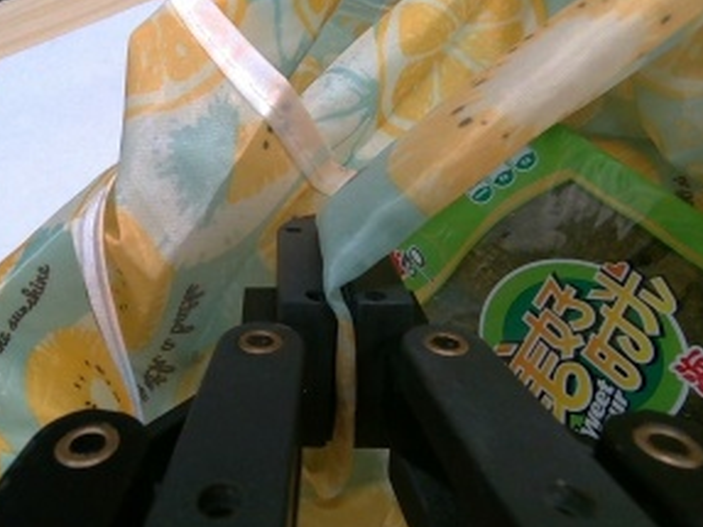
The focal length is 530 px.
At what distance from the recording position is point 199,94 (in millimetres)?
90

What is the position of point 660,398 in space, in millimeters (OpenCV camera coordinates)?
(75, 33, 139)

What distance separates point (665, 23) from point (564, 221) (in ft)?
0.271

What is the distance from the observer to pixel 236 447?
0.180 feet

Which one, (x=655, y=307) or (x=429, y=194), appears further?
(x=655, y=307)

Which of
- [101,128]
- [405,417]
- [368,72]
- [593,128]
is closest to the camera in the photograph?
[405,417]

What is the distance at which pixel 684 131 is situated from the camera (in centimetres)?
16.3

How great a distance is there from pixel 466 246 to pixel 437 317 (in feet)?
0.081

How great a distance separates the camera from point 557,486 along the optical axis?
0.172 feet

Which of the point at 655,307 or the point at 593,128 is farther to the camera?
the point at 593,128

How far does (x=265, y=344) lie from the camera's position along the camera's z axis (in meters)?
0.076

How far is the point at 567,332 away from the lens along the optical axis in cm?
14.9

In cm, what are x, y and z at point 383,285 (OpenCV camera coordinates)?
(0.5, 0.4, 8.9)

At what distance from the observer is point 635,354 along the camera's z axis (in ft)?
0.476

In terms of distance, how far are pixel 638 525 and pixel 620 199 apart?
0.446 ft

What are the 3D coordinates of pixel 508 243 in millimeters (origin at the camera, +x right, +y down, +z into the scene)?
(45, -6, 162)

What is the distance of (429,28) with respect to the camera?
15.1 cm

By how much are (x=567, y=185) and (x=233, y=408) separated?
0.141 metres

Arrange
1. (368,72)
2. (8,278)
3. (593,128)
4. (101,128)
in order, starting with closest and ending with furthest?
(8,278) < (368,72) < (593,128) < (101,128)

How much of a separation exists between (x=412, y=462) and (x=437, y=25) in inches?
4.78

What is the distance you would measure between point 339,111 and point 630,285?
9.3cm

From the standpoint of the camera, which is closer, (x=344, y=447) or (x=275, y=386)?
(x=275, y=386)

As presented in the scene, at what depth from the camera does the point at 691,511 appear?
0.053m
